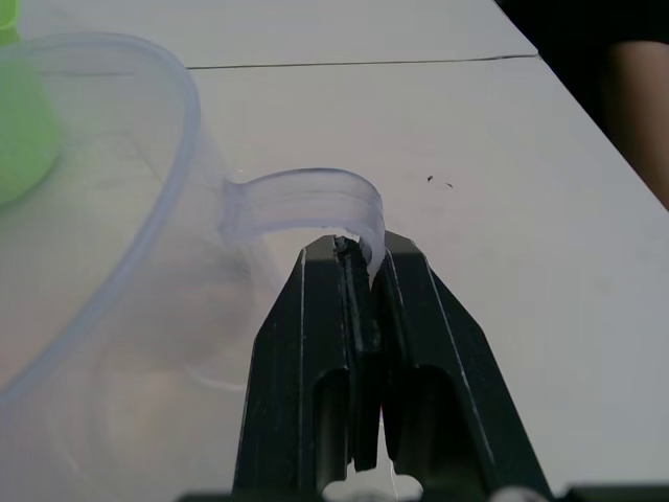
Prompt: camera to point (418, 478) distance pls
Round it.
Response: It's about 7 centimetres away.

Prompt: camera to point (528, 50) distance pls
Round it.
Response: It's about 30 centimetres away.

Prompt: camera to point (418, 324) distance pls
Round it.
Response: It's about 6 centimetres away.

Prompt: camera to point (425, 318) distance pls
Round it.
Response: It's about 6 centimetres away.

Prompt: camera to point (400, 440) distance pls
Round it.
Response: It's about 7 centimetres away.

